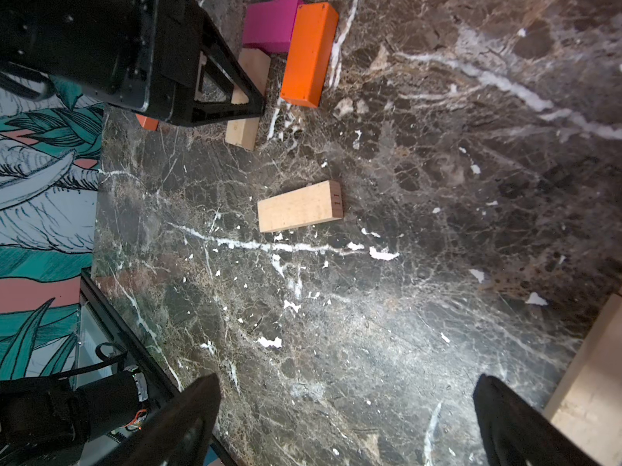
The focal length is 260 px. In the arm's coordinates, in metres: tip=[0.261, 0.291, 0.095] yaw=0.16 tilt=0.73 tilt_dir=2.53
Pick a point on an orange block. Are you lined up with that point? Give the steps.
Orange block: at (315, 25)
Going straight down, the gripper lands at: (417, 329)
Gap right in the image ≈ -0.065 m
Gap up in the image ≈ 0.193 m
Image right, in the arm's axes = (cos(yaw), sin(yaw)) = (cos(0.16), sin(0.16)) = (0.987, 0.159)
Image up, in the arm's axes = (-sin(yaw), cos(yaw)) = (-0.159, 0.987)
Move = gap right * image right + gap up * image up = -0.065 * (0.987, 0.159) + 0.193 * (-0.159, 0.987) = (-0.095, 0.180) m
Goal = tip + move = (0.261, 0.291) + (-0.095, 0.180) = (0.166, 0.471) m
Length of the move = sqrt((-0.095)^2 + 0.180^2) = 0.204 m
Lined up (within 0.02 m)? 0.204 >= 0.02, so no
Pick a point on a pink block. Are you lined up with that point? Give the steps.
Pink block: at (271, 16)
Going straight down, the gripper lands at: (417, 329)
Gap right in the image ≈ -0.108 m
Gap up in the image ≈ 0.217 m
Image right, in the arm's axes = (cos(yaw), sin(yaw)) = (cos(0.16), sin(0.16)) = (0.987, 0.159)
Image up, in the arm's axes = (-sin(yaw), cos(yaw)) = (-0.159, 0.987)
Move = gap right * image right + gap up * image up = -0.108 * (0.987, 0.159) + 0.217 * (-0.159, 0.987) = (-0.141, 0.197) m
Goal = tip + move = (0.261, 0.291) + (-0.141, 0.197) = (0.120, 0.488) m
Length of the move = sqrt((-0.141)^2 + 0.197^2) = 0.242 m
Lined up (within 0.02 m)? 0.242 >= 0.02, so no
